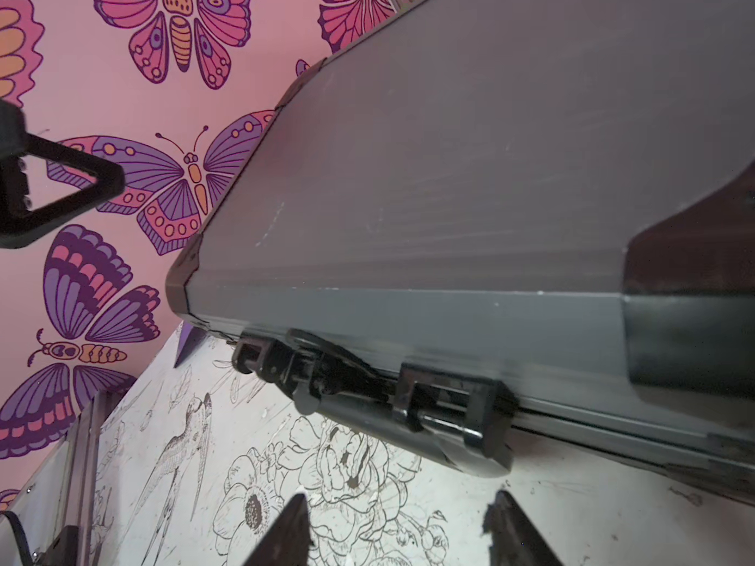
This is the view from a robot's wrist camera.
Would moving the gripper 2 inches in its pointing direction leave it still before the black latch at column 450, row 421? No.
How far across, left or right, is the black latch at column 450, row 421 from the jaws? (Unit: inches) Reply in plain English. The left-right offset of the black latch at column 450, row 421 with respect to the end effector is 0.6 inches to the right.
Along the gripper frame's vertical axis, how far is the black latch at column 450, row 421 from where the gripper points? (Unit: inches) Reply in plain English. Seen from the wrist camera, the black latch at column 450, row 421 sits off the gripper axis vertically, at 0.4 inches up.
